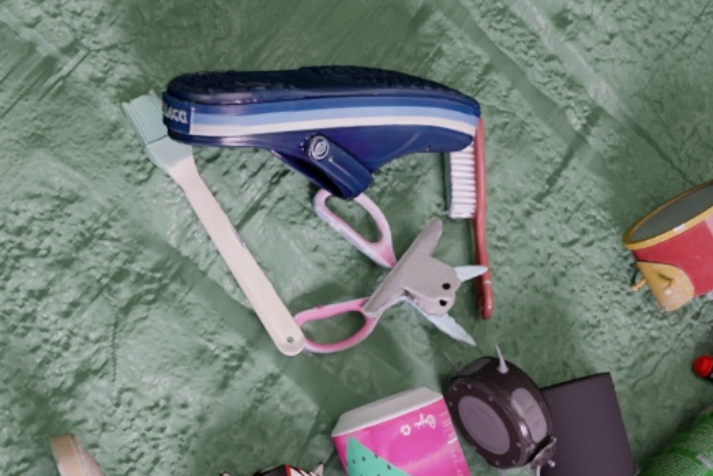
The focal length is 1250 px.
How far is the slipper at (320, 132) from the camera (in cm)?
93.6
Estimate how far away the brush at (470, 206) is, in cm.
103.0
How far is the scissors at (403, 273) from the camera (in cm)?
97.8
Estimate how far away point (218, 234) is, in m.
0.91
